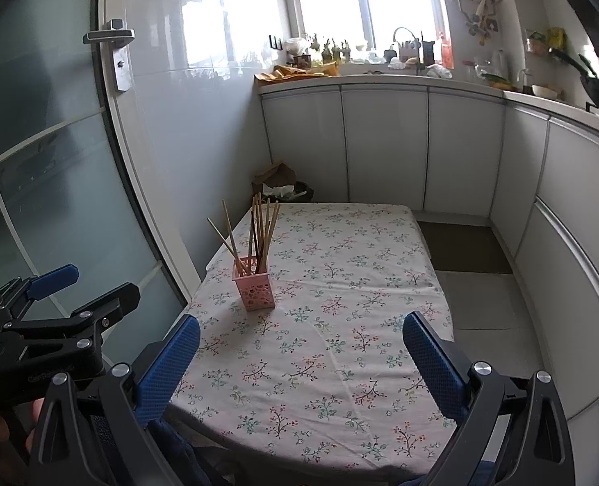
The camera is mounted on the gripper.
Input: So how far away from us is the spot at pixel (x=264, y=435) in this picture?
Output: 12.1 inches.
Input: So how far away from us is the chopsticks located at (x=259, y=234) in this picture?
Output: 20.9 inches.
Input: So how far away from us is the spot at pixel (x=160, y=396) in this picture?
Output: 2.7 inches.
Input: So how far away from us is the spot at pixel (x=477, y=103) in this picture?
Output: 31.5 inches.
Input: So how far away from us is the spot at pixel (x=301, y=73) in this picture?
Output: 43.1 inches.
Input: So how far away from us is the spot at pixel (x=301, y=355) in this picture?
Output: 17.0 inches.
